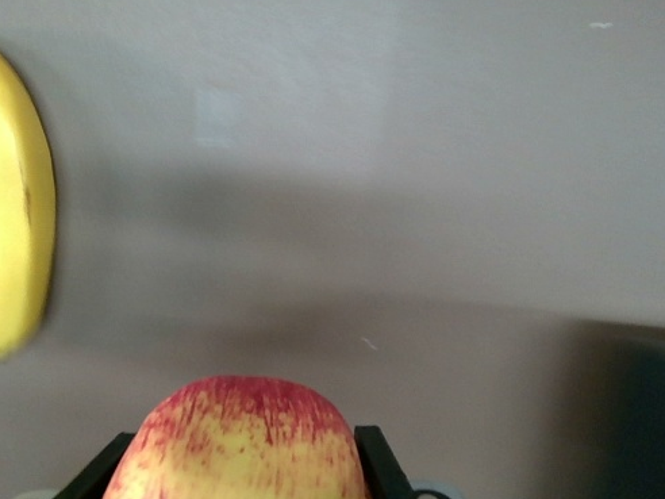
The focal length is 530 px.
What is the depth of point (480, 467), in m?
0.339
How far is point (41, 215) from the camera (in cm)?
27.3
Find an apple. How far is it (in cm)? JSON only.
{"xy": [238, 475], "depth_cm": 12.2}
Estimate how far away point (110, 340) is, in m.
0.316
